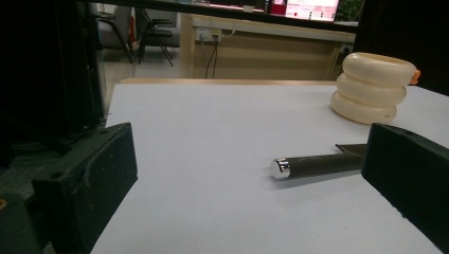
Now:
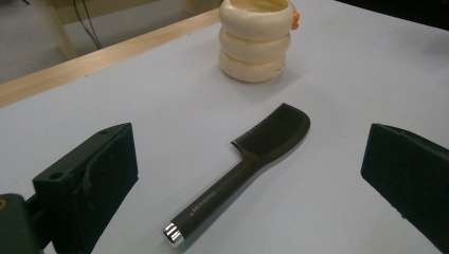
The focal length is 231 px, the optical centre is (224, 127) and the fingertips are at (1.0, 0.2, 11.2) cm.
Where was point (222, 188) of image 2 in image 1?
[327, 159]
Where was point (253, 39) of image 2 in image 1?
[371, 81]
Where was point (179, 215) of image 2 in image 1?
[290, 158]
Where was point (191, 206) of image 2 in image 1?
[300, 157]
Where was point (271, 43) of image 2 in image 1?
[387, 90]
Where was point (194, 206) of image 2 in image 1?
[303, 157]
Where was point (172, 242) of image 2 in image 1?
[280, 171]
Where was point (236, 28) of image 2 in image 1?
[358, 70]
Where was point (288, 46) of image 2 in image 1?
[402, 100]
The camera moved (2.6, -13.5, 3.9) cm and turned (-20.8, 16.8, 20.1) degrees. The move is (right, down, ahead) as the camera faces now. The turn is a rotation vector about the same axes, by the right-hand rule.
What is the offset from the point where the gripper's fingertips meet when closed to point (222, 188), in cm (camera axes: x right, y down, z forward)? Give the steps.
In image 1: (327, 159)
Lens distortion: small
Corrected for the turn = (327, 159) rotated by (20.8, -16.8, -20.1) degrees = (246, 51)
Parallax in y = 51 - 188 = -137 px
Pixels from centre = 51 - 127 = -76 px
Depth = (focal length * move down - pixels from centre * move ahead) / parallax = (231 * (-13.5) - (-76) * 3.9) / (-137) = (-3118.5 - (-296.4)) / (-137) = -2822.1 / (-137) = 20.6 cm
Right of the camera = (x - centre x) * depth / focal length = (222 - 224) * 20.6 / 231 = -0.2 cm
Down from the camera = (y - centre y) * depth / focal length = (188 - 127) * 20.6 / 231 = 5.4 cm
Offset = (right, down, depth) - fingertips = (-0.2, 5.4, 20.6) - (1.0, 0.2, 11.2) = (-1.2, 5.2, 9.4) cm
Between the fingers? no
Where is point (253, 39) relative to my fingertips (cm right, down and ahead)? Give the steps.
In image 1: (371, 81)
Lens distortion: small
Corrected for the turn = (371, 81) rotated by (20.8, -16.8, -20.1) degrees = (267, -45)
Parallax in y = -45 - 39 = -84 px
Pixels from centre = -45 - 127 = -172 px
Depth = (focal length * move down - pixels from centre * move ahead) / parallax = (231 * (-13.5) - (-172) * 3.9) / (-84) = (-3118.5 - (-670.8)) / (-84) = -2447.7 / (-84) = 29.1 cm
Right of the camera = (x - centre x) * depth / focal length = (253 - 224) * 29.1 / 231 = 3.7 cm
Down from the camera = (y - centre y) * depth / focal length = (39 - 127) * 29.1 / 231 = -11.1 cm
Offset = (right, down, depth) - fingertips = (3.7, -11.1, 29.1) - (1.0, 0.2, 11.2) = (2.7, -11.3, 17.9) cm
Between the fingers? no
